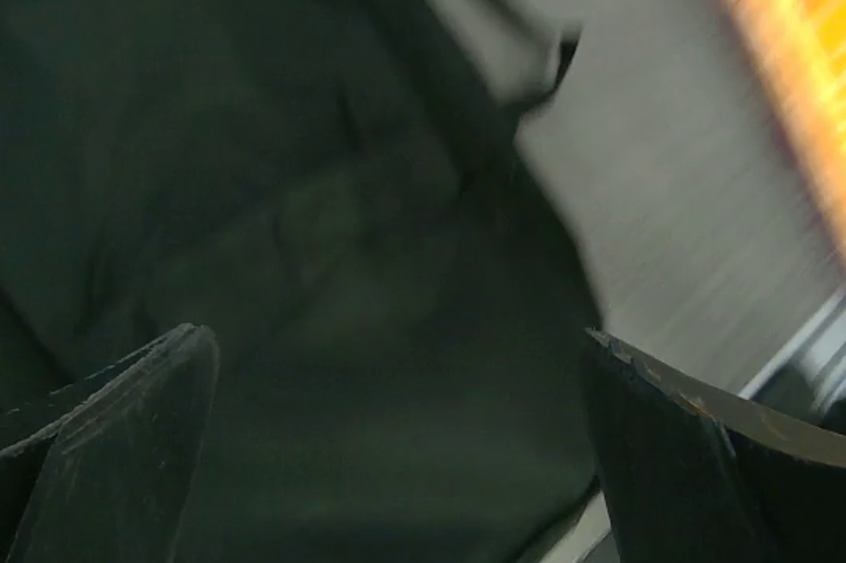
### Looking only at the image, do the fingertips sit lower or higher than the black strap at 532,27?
lower

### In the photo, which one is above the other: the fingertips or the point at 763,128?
the point at 763,128

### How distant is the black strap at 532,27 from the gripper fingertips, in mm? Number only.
430

